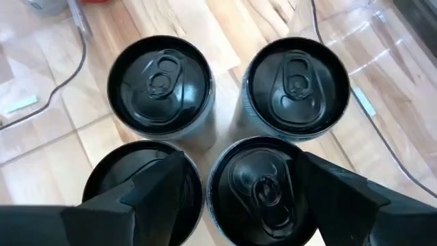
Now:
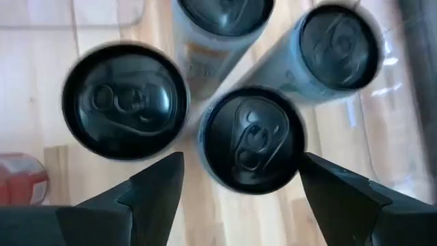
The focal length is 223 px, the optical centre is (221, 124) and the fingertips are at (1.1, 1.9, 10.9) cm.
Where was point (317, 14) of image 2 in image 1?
[261, 59]
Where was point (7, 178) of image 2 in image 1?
out of view
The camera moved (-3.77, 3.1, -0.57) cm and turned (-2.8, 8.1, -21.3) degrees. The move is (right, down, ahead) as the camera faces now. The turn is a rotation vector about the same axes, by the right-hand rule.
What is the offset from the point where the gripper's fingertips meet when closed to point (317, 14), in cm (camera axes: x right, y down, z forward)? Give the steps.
Match in image 1: (261, 59)
Lens distortion: small
Without the rotation = (261, 59) rotated by (2.8, -8.1, 21.3) degrees = (253, 62)
Shift in x = 253 - 317 = -64 px
Pixels from centre = 253 - 221 = 32 px
Depth = (focal length · move right - pixels from centre · move ahead) / shift = (223 · (-3.77) - 32 · (-0.57)) / (-64) = (-840.71 - (-18.24)) / (-64) = -822.47 / (-64) = 12.9 cm
Right of the camera = (x - centre x) · depth / focal length = (317 - 221) · 12.9 / 223 = 5.6 cm
Down from the camera = (y - centre y) · depth / focal length = (14 - 124) · 12.9 / 223 = -6.4 cm
From the fingertips = (right, down, depth) - fingertips = (5.6, -6.4, 12.9) - (1.1, 1.9, 10.9) = (4.5, -8.3, 2.0) cm
Would the fingertips close on that exact spot? no
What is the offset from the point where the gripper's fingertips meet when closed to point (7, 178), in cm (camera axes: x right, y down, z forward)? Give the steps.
Match in image 1: out of view, so can't triangulate
Depth ≈ 17.2 cm
Right of the camera ≈ -16.8 cm
Down from the camera ≈ 4.2 cm
From the fingertips = (right, down, depth) - fingertips = (-16.8, 4.2, 17.2) - (1.1, 1.9, 10.9) = (-17.9, 2.3, 6.3) cm
Would the fingertips close on that exact spot? no
